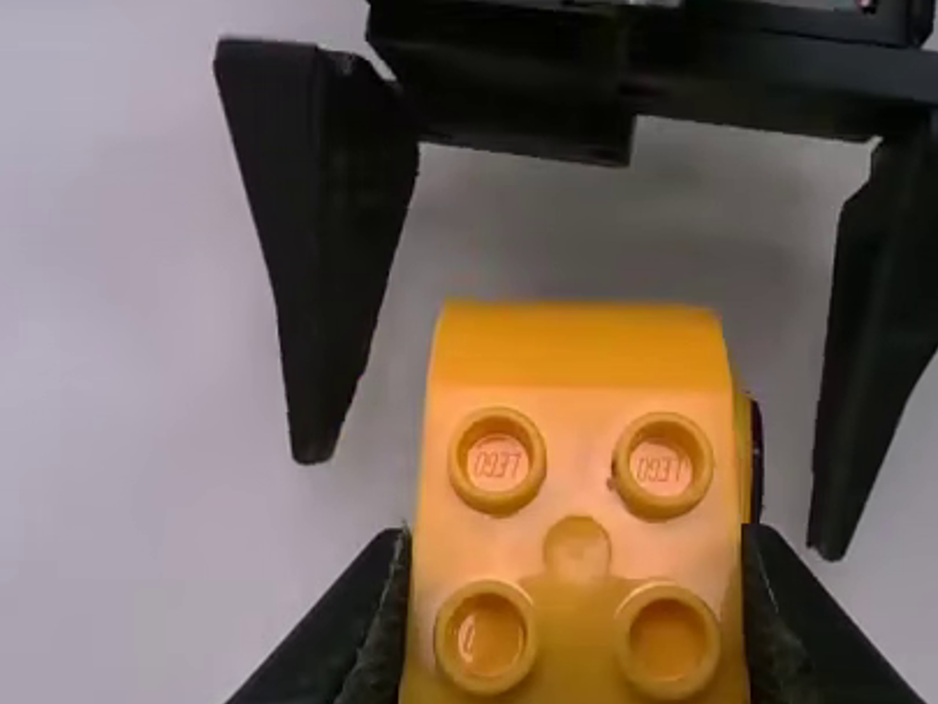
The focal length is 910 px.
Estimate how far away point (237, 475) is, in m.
0.205
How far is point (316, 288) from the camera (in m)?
0.160
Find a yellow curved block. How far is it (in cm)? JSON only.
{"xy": [575, 672], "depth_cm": 8.1}
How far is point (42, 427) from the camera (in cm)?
21.5
